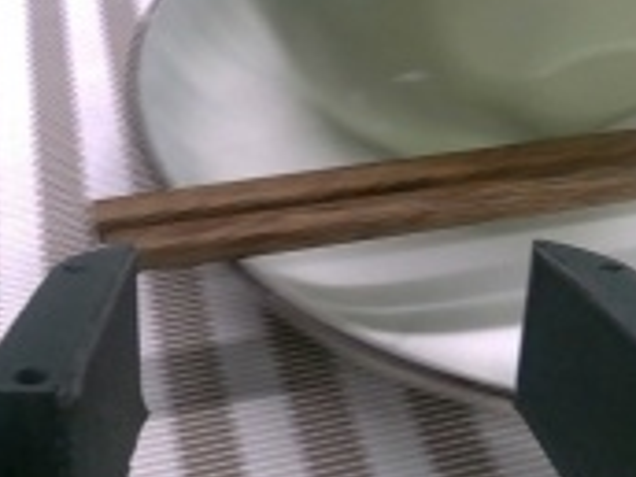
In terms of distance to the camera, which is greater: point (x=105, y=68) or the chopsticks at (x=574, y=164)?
point (x=105, y=68)

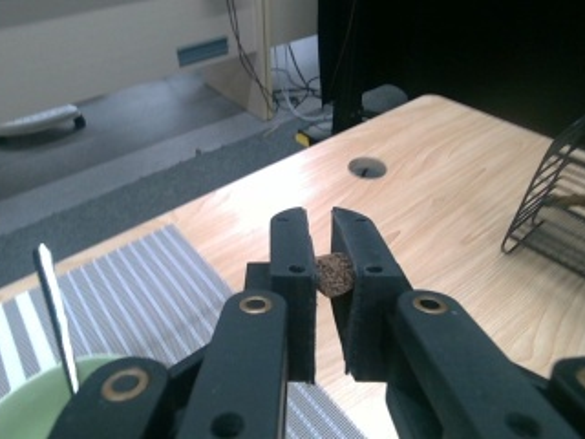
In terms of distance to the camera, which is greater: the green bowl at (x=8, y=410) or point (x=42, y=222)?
point (x=42, y=222)

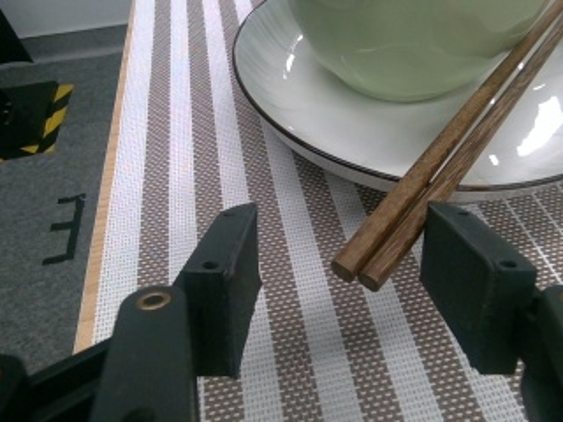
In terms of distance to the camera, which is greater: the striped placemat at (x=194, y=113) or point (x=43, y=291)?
point (x=43, y=291)

